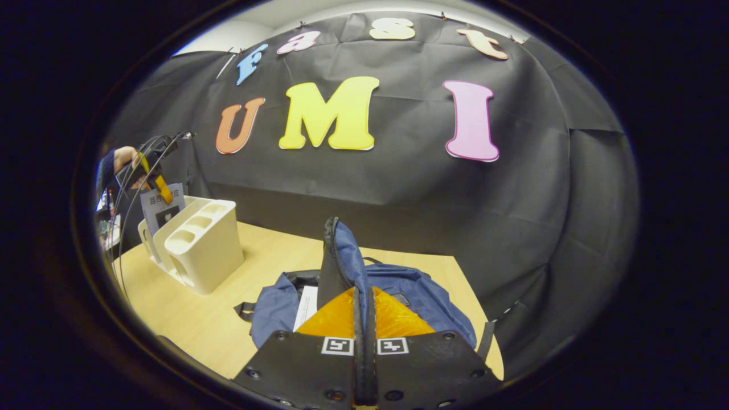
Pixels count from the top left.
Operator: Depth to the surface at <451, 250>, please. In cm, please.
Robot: 56.9cm
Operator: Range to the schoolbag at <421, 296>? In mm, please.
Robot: 357mm
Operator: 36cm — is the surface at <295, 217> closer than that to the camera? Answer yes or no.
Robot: no
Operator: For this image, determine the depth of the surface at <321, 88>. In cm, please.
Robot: 47.6cm
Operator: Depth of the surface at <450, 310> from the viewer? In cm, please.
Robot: 29.7cm
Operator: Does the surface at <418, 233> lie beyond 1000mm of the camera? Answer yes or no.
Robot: no
